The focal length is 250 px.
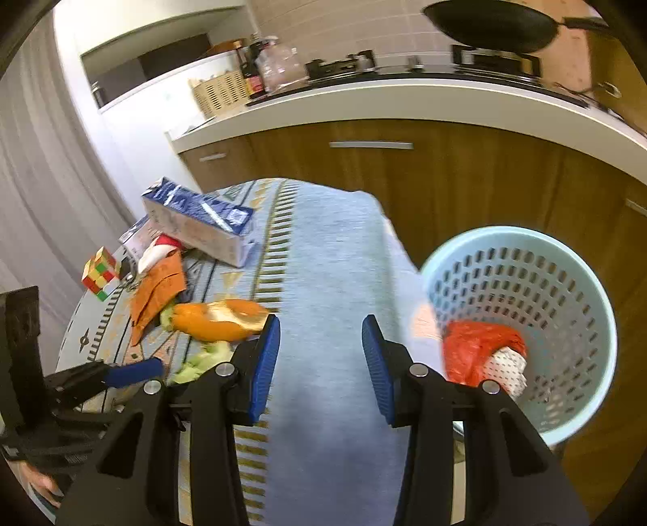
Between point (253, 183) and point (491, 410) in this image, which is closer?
point (491, 410)

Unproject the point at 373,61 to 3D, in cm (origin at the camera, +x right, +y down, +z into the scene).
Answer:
(12.9, -52.3, 48.1)

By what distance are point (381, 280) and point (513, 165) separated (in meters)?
0.267

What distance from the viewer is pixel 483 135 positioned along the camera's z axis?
9.77 inches

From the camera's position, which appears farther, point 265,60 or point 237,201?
point 265,60

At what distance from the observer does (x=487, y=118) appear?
8.64 inches

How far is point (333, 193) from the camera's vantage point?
0.307 meters

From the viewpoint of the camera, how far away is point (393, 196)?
0.421m

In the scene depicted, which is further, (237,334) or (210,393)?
(237,334)

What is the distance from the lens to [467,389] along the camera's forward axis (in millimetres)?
69

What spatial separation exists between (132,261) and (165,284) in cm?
17.6

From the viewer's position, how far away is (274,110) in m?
0.392

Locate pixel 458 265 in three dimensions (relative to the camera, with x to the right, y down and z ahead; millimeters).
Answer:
(176, 3, 290)

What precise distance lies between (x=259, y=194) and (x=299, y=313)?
0.721 feet

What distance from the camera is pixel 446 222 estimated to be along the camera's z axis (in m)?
0.393

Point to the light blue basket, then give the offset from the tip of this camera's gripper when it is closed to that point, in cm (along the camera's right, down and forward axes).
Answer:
(522, 324), offset (33.7, 6.8, 18.4)

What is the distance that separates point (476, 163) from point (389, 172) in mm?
150

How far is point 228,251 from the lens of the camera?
0.754ft

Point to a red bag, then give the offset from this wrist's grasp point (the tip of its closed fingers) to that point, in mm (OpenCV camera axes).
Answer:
(477, 352), offset (231, 98, 176)
